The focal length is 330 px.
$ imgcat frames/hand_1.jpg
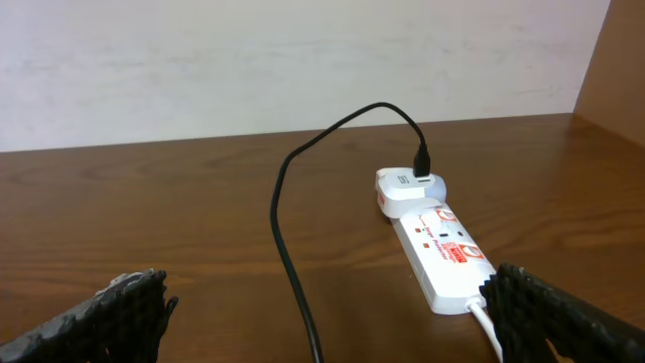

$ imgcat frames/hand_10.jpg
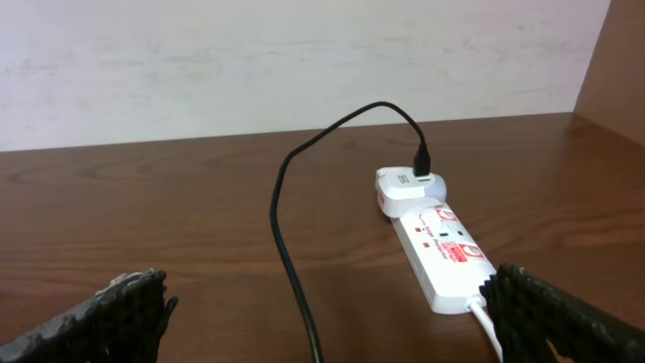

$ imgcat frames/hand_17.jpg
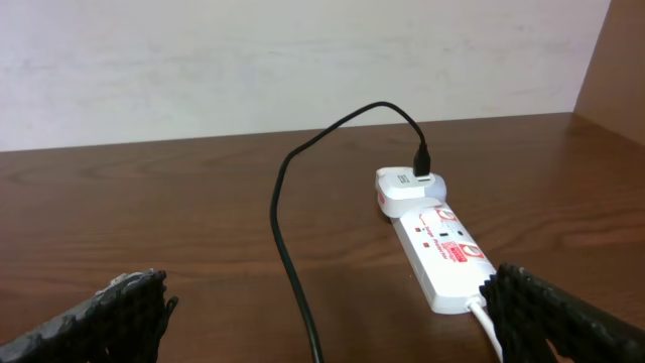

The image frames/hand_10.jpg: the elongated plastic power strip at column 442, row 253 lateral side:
right
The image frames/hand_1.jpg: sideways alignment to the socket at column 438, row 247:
111 mm right
